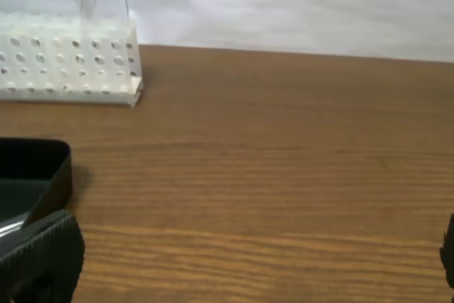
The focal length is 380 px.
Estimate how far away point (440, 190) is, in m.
0.368
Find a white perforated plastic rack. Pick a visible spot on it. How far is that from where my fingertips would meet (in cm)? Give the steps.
Where the fingertips would meet: pixel (262, 236), depth ~ 9.9 cm
White perforated plastic rack: pixel (46, 58), depth ~ 43.5 cm
Forward = object depth - fingertip depth = 43.5 - 9.9 = 33.6 cm
Right of the fingertips ~ -25.2 cm
Down from the fingertips ~ -10.3 cm
Total distance = sqrt(forward**2 + right**2 + down**2) = sqrt(33.6**2 + (-25.2)**2 + (-10.3)**2) = 43.2 cm
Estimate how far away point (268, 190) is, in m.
0.354
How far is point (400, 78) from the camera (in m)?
0.575
